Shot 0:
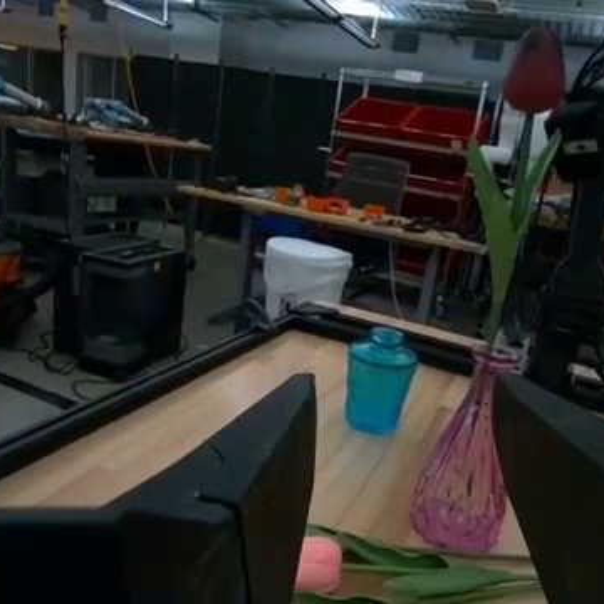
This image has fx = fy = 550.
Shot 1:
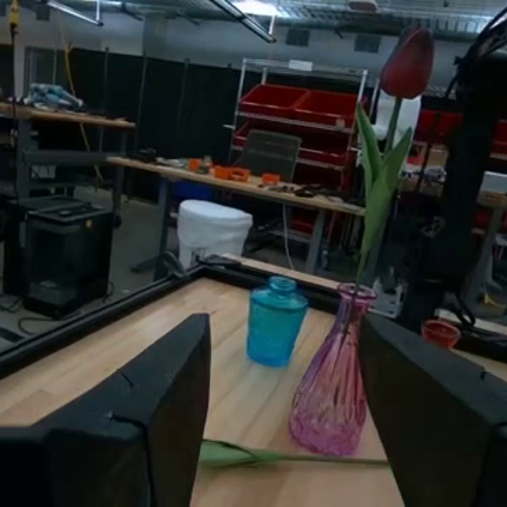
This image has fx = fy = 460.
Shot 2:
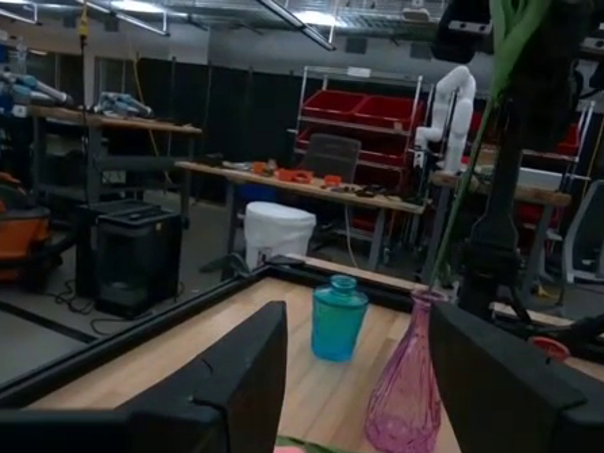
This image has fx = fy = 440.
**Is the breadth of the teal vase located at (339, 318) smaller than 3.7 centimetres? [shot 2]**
no

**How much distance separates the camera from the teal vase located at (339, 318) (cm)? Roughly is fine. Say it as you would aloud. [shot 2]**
fifty-two centimetres

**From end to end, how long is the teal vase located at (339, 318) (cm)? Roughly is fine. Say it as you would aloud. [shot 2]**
eleven centimetres

